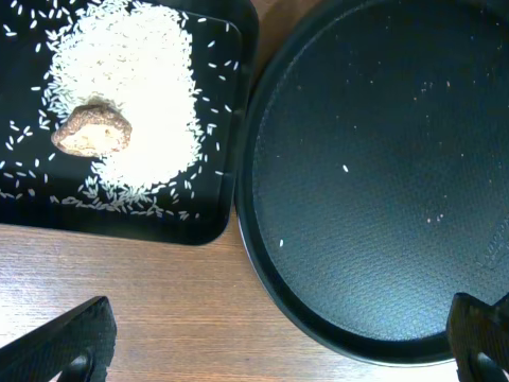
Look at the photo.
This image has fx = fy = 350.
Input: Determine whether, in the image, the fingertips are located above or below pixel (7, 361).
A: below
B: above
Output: B
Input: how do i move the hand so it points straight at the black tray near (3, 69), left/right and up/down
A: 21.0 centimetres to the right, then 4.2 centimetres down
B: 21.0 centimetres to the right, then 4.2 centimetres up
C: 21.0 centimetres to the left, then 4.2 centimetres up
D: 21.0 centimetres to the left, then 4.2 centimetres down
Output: C
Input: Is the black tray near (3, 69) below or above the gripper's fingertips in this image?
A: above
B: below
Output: A
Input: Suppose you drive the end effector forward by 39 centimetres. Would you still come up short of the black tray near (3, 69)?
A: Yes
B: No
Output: B
